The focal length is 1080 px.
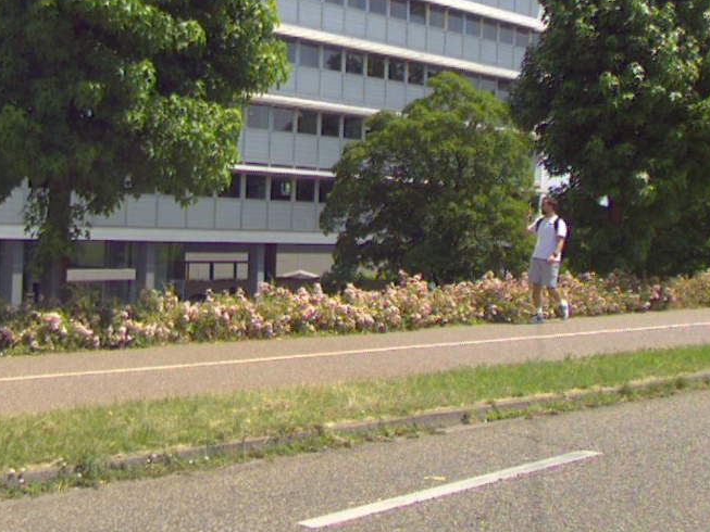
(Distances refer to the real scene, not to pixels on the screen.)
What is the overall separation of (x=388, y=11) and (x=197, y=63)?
4853 cm

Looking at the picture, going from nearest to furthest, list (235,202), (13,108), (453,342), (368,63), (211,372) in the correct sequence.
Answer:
(211,372)
(13,108)
(453,342)
(235,202)
(368,63)

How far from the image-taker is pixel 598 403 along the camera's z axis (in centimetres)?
1003

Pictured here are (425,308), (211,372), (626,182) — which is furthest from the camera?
(626,182)

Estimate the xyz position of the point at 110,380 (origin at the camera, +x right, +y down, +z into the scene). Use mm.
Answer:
(-2171, 987, 9433)

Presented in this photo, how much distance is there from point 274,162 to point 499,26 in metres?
21.3

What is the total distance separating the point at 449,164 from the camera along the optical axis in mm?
39591

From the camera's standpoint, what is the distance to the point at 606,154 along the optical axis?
19.9 metres

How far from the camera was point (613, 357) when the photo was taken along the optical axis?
12035 mm

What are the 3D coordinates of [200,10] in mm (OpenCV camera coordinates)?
(-1856, -2962, 12784)

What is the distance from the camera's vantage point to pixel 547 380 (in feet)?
33.4

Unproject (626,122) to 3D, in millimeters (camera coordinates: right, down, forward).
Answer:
(4807, -2547, 20811)

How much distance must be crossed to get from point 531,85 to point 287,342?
10.5 m

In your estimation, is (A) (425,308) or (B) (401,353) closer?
(B) (401,353)

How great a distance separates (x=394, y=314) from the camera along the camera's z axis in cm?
1528

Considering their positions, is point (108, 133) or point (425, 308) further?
point (425, 308)

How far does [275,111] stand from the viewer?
53960 millimetres

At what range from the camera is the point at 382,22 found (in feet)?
197

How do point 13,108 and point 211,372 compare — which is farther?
point 13,108

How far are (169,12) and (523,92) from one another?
435 inches

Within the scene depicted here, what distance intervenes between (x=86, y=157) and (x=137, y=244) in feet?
124

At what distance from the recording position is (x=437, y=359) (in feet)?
37.9

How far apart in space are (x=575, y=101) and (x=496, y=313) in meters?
5.55
